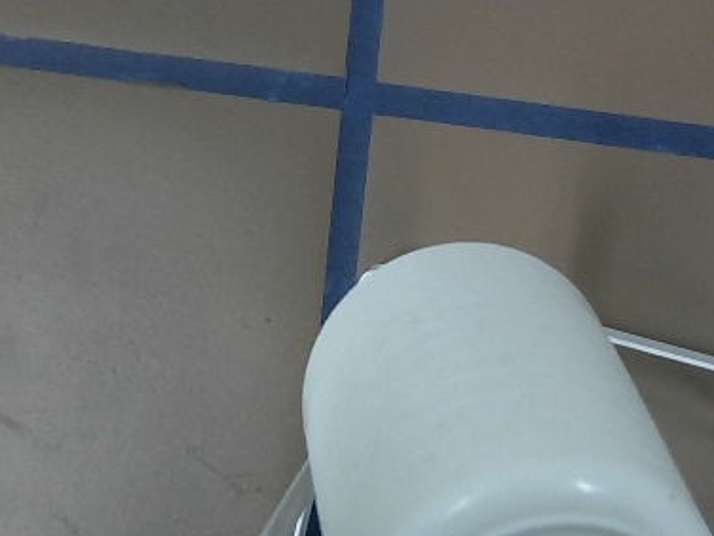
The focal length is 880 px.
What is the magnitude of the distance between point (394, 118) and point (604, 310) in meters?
0.090

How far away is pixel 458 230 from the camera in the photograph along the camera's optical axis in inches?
10.92

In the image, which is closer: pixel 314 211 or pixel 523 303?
pixel 523 303

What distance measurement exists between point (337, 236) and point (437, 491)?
0.164 m

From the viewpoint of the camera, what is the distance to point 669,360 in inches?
10.66

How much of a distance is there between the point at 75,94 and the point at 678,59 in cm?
19.0

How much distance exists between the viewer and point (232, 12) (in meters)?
0.280

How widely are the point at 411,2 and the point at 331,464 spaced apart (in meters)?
0.163

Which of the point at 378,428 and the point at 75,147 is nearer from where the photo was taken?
the point at 378,428

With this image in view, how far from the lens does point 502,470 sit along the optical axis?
125 mm

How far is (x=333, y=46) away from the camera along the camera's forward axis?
0.276 m

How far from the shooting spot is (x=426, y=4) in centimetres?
26.9

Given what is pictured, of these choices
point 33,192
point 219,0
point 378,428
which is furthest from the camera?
point 33,192

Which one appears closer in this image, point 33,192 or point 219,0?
point 219,0

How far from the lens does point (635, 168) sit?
26.4 cm

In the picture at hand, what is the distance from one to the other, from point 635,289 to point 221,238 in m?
0.134

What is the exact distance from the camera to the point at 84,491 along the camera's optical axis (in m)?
0.314

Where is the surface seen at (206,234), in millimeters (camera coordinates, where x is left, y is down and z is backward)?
(48, -11, -292)

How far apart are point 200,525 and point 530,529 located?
0.683 ft

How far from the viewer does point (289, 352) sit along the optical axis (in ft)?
0.963

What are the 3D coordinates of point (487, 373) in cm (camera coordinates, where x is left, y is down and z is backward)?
(-2.2, 1.8, -14.5)

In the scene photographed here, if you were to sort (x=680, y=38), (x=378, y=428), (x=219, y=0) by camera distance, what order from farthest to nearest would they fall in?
(x=219, y=0), (x=680, y=38), (x=378, y=428)

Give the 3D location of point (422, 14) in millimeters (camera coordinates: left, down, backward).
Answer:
(-20, -78, -269)
